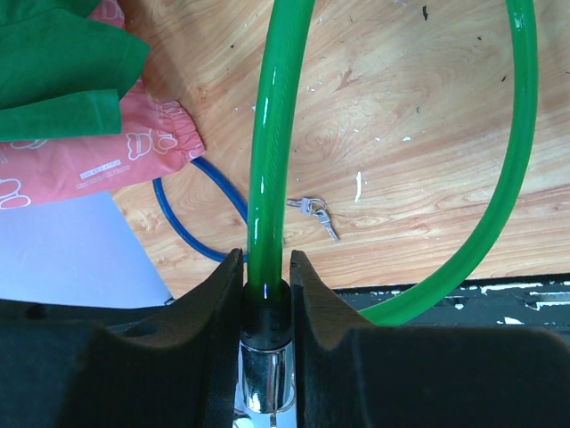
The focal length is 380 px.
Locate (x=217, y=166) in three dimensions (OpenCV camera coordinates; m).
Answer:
(-0.086, -0.061, 0.493)

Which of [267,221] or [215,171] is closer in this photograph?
[267,221]

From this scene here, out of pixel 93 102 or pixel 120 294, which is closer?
pixel 93 102

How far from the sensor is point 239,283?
117mm

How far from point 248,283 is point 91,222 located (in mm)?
750

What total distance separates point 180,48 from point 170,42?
1.7cm

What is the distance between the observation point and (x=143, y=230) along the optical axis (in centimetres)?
73.6

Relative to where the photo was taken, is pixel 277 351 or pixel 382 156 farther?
pixel 382 156

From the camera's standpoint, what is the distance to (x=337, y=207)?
39.6 cm

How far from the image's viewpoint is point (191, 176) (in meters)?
0.540

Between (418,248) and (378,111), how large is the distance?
0.131 meters

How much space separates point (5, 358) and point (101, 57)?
1.300ft

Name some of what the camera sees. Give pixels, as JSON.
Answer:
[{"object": "cable lock", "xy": [267, 178]}]

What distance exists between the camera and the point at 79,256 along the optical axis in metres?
0.747

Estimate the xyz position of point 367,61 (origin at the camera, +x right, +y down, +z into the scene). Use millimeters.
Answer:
(66, -121, 303)

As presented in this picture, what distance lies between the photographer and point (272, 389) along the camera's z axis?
0.125 m

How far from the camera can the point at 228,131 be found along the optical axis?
447mm

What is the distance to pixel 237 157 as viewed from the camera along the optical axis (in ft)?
1.503
